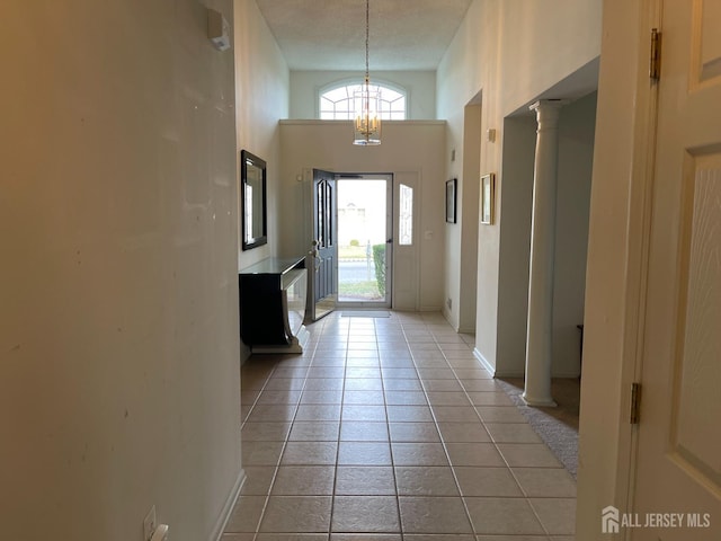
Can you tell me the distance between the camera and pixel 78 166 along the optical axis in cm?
111

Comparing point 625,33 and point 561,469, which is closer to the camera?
point 625,33

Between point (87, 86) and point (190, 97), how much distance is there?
736 millimetres

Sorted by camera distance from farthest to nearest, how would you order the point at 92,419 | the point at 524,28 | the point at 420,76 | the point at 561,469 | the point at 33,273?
1. the point at 420,76
2. the point at 524,28
3. the point at 561,469
4. the point at 92,419
5. the point at 33,273

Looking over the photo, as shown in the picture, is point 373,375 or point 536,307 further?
point 373,375

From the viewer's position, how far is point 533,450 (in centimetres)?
302

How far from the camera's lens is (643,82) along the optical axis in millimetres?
1270

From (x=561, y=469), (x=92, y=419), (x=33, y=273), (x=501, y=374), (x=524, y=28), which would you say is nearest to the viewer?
(x=33, y=273)

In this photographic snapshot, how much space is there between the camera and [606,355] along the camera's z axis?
147 centimetres

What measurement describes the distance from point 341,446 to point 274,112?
4573mm

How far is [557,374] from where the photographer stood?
434 centimetres

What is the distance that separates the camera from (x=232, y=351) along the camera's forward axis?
244cm

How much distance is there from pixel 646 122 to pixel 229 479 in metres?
2.19

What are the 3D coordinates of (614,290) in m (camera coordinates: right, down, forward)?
(0.71, 0.06, 1.43)

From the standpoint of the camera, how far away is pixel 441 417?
3484 mm

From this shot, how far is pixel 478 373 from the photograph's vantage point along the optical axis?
4.45 m

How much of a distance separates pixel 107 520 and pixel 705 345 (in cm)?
141

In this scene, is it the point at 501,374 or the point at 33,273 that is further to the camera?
the point at 501,374

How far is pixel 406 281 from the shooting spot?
24.2ft

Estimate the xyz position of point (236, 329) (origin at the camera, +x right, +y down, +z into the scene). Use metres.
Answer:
(-0.61, 0.29, 2.50)

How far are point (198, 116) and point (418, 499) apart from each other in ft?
6.58

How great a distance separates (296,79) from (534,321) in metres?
5.71

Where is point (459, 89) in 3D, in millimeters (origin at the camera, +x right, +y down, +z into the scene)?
(1149, -2108, 5945)
